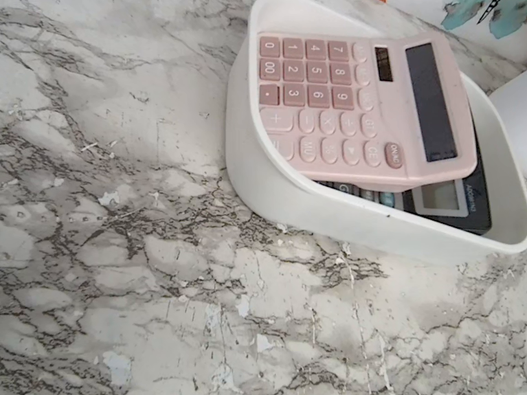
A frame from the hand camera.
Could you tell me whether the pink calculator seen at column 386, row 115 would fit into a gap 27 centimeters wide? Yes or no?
Yes
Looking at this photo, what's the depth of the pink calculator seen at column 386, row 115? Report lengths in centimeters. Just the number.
29.2
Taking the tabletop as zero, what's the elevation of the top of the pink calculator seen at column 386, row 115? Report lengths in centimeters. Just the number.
10.9
